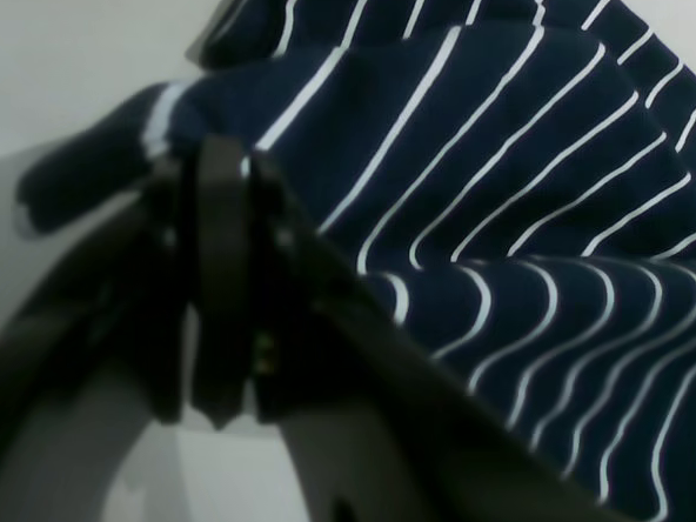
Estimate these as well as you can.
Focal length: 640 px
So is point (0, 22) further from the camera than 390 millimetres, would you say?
no
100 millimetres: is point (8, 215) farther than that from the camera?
yes
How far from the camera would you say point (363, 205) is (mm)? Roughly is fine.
217 millimetres
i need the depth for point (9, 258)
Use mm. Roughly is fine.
174 millimetres
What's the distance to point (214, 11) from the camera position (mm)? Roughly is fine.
213 millimetres
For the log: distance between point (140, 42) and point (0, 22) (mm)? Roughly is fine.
44 millimetres
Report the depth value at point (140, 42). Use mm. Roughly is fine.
199 millimetres
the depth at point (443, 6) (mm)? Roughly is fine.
261 millimetres
